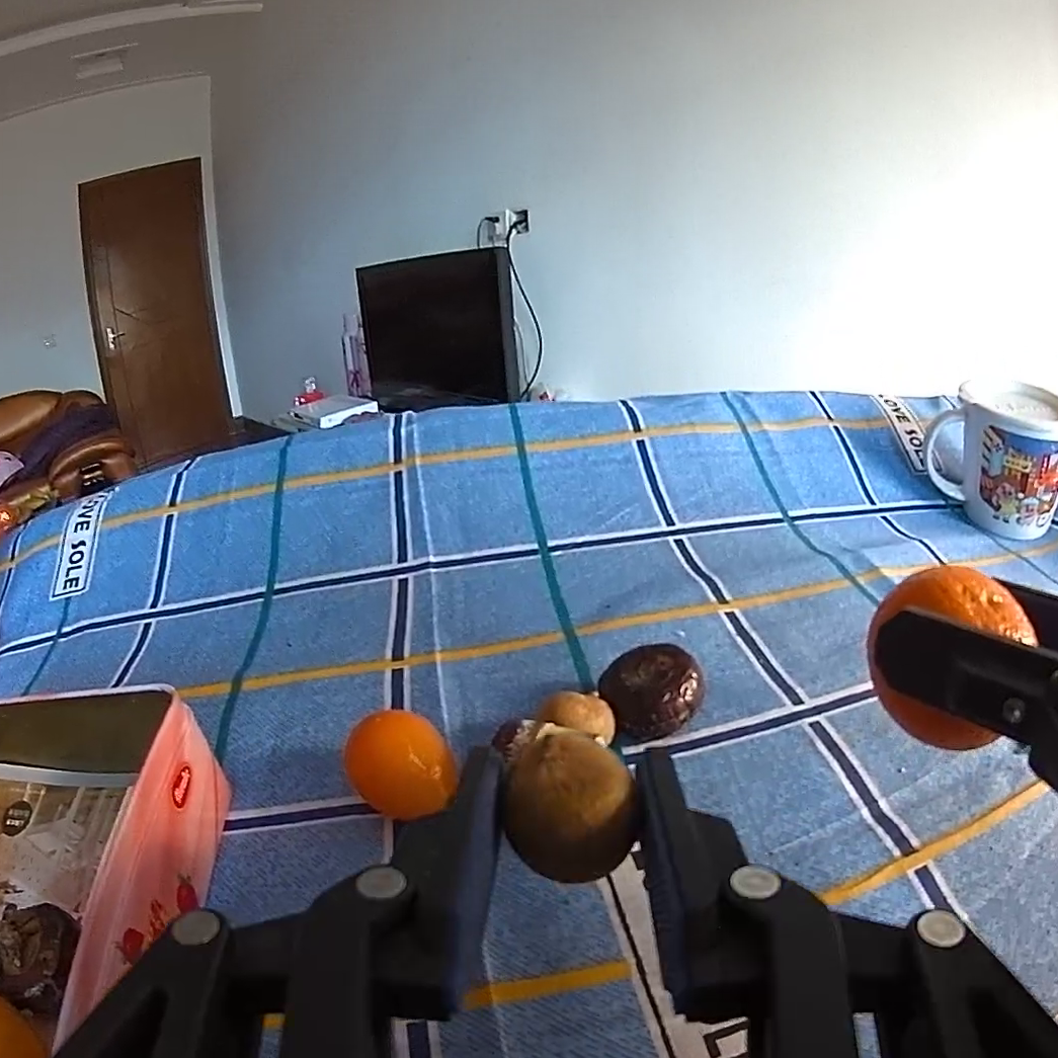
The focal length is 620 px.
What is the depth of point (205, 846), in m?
0.170
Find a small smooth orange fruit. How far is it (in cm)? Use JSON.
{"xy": [397, 759], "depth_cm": 18.4}
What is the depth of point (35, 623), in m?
0.292
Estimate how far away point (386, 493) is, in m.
0.357
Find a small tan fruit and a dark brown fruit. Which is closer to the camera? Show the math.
Small tan fruit: at (572, 814), depth ≈ 10.2 cm
Dark brown fruit: at (650, 686), depth ≈ 21.9 cm
Compare the depths: 10.2 < 21.9
Closer: small tan fruit
